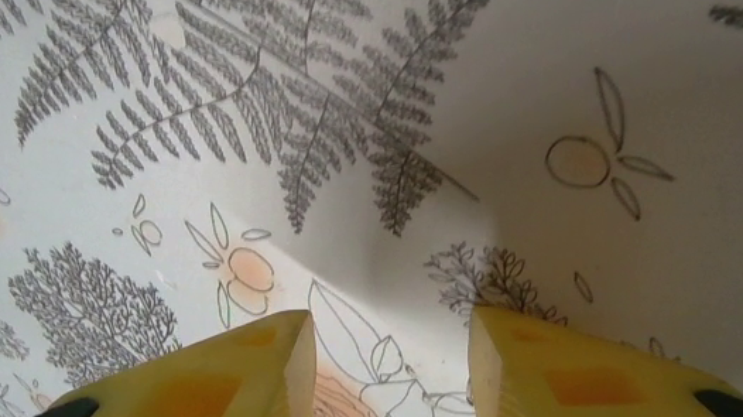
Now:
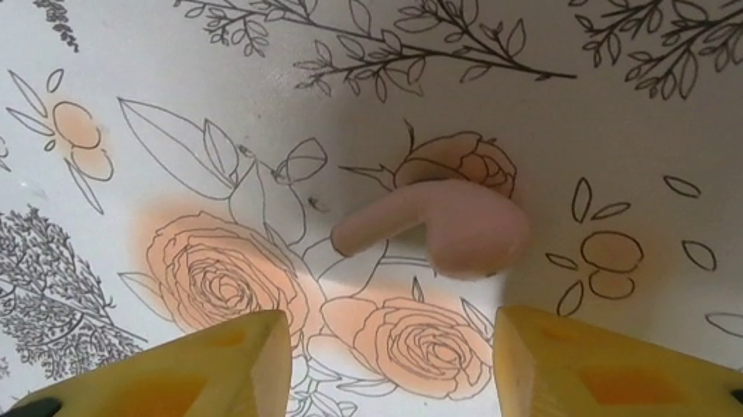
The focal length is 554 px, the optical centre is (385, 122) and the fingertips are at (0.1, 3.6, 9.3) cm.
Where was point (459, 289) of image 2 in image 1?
out of view
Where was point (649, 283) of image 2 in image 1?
out of view
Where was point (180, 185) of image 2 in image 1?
[325, 355]
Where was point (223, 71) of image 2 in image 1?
[437, 323]
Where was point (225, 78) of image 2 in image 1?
[434, 327]
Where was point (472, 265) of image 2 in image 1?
out of view
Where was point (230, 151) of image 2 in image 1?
[395, 364]
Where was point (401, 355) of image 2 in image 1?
out of view
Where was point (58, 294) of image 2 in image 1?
[129, 345]
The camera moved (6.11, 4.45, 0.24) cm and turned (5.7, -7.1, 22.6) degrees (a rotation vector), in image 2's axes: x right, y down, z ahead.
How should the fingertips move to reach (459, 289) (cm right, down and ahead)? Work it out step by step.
In image 1: out of view, so can't triangulate
Estimated depth: about 9.6 cm
Right of the camera = (x - centre x) * depth / focal length = (459 - 385) * 9.6 / 554 = 1.3 cm
Down from the camera = (y - centre y) * depth / focal length = (289 - 122) * 9.6 / 554 = 2.9 cm
Offset = (right, down, depth) - fingertips = (1.3, 2.9, 9.6) - (0.1, 3.6, 9.3) = (1.2, -0.7, 0.3) cm
Is that point where the fingertips would close? yes
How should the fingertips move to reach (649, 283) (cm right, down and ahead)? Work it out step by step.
In image 1: out of view, so can't triangulate
Estimated depth: about 8.4 cm
Right of the camera = (x - centre x) * depth / focal length = (649 - 385) * 8.4 / 554 = 4.0 cm
Down from the camera = (y - centre y) * depth / focal length = (283 - 122) * 8.4 / 554 = 2.4 cm
Offset = (right, down, depth) - fingertips = (4.0, 2.4, 8.4) - (0.1, 3.6, 9.3) = (3.9, -1.2, -0.9) cm
Is that point where the fingertips would close? maybe
